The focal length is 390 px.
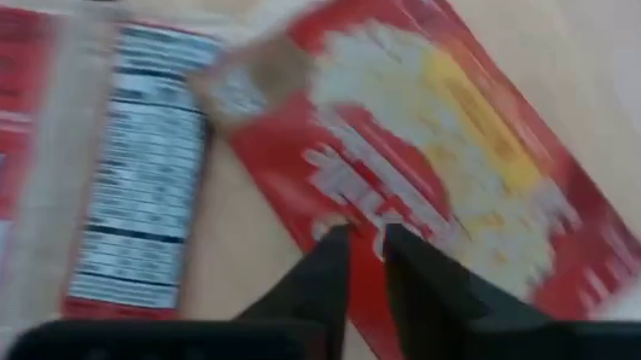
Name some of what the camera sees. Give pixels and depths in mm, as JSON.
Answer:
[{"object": "red popcorn bag", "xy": [446, 158], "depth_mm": 145}]

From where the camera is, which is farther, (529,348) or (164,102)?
(164,102)

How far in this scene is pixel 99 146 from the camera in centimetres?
14.8

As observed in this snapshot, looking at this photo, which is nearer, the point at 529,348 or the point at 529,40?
the point at 529,348

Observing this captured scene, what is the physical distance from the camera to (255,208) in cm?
15.5

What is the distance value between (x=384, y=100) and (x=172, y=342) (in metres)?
0.126

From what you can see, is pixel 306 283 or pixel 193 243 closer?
pixel 306 283

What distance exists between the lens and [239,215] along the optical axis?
15.5 cm

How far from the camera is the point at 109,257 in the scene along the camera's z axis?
14.2 cm

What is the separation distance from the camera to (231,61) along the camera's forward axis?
6.06 inches

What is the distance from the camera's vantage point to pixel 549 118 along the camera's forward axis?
0.156 metres

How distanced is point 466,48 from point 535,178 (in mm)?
55

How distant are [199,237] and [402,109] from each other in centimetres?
9.3

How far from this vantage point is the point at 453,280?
0.071 meters

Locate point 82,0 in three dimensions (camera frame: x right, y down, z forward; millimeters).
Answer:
(-103, -78, 168)

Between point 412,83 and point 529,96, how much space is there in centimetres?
5.2

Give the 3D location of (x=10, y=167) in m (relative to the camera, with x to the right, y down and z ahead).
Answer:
(-0.117, -0.005, 0.147)

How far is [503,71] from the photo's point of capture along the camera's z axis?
158 millimetres
